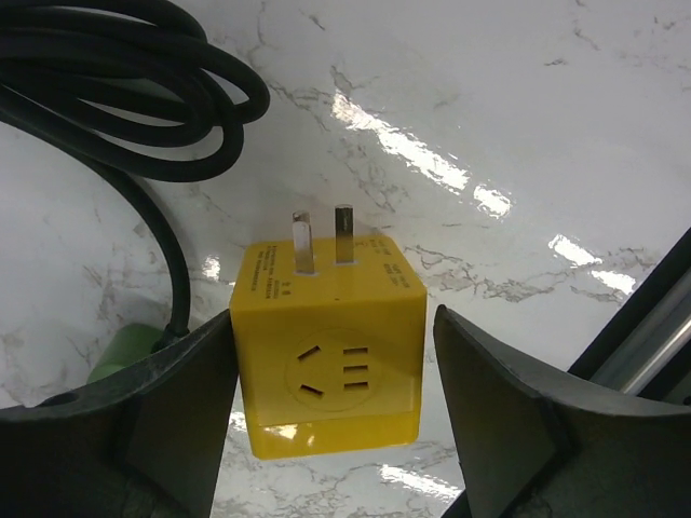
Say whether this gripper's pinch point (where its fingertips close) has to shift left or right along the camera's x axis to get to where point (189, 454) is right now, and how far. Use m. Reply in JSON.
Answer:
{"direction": "left", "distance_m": 0.034}

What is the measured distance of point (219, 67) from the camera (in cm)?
12.2

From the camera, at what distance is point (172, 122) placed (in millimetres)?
155

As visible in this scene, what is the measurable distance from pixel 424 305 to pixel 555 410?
0.205 feet

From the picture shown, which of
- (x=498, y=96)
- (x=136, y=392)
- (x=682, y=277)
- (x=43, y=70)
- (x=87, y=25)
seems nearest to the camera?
(x=136, y=392)

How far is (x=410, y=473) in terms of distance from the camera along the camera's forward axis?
0.23 metres

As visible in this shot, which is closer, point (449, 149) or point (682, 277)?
point (449, 149)

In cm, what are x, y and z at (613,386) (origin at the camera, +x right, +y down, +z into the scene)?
(14.4, 6.8, 22.3)

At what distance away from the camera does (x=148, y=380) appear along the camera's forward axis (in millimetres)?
86

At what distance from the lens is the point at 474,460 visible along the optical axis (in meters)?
0.11

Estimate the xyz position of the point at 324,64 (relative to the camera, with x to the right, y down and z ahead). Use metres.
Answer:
(-0.007, -0.071, 0.153)

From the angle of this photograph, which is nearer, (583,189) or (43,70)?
(43,70)

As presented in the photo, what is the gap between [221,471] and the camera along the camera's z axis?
0.22 meters

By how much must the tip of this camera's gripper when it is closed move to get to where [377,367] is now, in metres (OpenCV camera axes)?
(0.012, 0.013, -0.018)

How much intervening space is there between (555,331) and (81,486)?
0.20m

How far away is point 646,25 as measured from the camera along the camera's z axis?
16.1 centimetres

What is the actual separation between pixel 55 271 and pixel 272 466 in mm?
140

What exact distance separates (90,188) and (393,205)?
0.12 meters

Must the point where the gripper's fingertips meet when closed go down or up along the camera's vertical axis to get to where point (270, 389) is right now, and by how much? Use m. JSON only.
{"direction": "down", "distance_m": 0.019}

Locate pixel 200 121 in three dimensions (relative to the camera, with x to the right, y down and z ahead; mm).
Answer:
(-45, -43, 131)

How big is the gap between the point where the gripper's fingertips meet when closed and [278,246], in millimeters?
40

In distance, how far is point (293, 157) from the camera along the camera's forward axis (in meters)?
0.16

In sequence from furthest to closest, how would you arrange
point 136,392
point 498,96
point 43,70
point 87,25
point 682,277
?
1. point 682,277
2. point 498,96
3. point 43,70
4. point 87,25
5. point 136,392

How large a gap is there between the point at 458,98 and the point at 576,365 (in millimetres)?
152

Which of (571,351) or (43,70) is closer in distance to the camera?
(43,70)

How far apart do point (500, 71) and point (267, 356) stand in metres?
0.14

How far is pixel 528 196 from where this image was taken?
0.18 m
